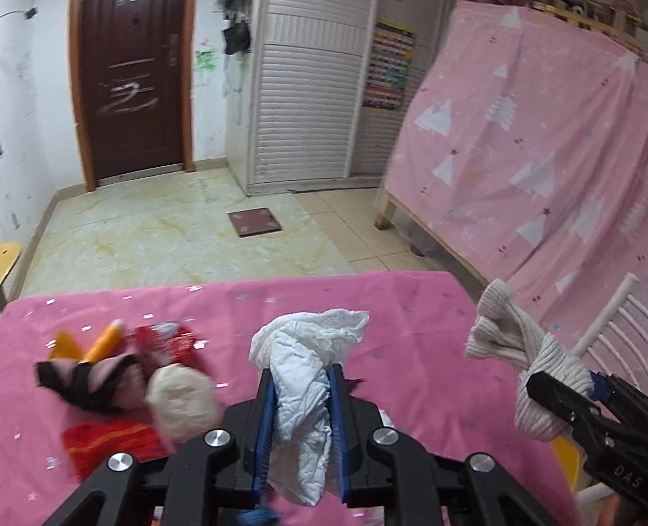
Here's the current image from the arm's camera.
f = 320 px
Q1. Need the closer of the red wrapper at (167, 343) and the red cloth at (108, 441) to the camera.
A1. The red cloth is the nearer one.

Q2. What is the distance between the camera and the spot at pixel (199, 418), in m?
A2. About 0.183 m from the camera.

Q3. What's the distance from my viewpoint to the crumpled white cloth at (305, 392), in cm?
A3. 9.9 cm from the camera.

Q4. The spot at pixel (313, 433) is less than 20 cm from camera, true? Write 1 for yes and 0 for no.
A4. 1

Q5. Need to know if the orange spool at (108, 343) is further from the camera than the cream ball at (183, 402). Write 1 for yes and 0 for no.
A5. 1

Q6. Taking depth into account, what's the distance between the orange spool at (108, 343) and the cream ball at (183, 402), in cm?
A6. The distance is about 10.7 cm.

